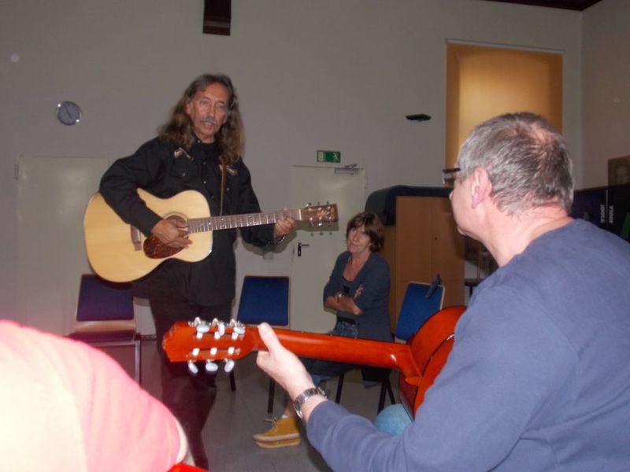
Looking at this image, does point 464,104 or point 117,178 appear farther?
point 464,104

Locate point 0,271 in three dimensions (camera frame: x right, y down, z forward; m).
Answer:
(-3.66, 0.42, 6.28)

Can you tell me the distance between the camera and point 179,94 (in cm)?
684

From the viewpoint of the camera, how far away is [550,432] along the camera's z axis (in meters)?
0.92

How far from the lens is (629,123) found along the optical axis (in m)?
7.20

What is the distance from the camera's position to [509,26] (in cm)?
801

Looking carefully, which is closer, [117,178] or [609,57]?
[117,178]

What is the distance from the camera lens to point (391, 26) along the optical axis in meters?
7.57

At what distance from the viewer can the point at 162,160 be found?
2.43 m

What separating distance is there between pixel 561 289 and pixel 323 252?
6.40 meters

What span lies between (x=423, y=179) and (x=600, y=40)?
3344 mm

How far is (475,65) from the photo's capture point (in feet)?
25.8

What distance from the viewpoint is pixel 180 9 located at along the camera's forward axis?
22.3 ft

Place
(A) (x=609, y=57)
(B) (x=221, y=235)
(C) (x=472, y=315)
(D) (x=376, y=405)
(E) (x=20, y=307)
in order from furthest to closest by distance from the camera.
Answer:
(A) (x=609, y=57) → (E) (x=20, y=307) → (D) (x=376, y=405) → (B) (x=221, y=235) → (C) (x=472, y=315)

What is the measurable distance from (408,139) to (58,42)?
4.65 meters

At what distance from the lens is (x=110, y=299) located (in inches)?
178

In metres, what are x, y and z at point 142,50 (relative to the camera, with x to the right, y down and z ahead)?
(-2.14, -2.30, 6.69)

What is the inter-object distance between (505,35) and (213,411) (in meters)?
6.86

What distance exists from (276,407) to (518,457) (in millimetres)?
3364

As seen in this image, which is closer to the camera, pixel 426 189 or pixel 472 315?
pixel 472 315

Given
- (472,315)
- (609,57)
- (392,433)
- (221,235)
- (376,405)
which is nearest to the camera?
(472,315)

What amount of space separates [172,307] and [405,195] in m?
4.89

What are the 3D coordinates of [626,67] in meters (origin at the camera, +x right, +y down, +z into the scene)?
(4.24, -2.30, 7.33)
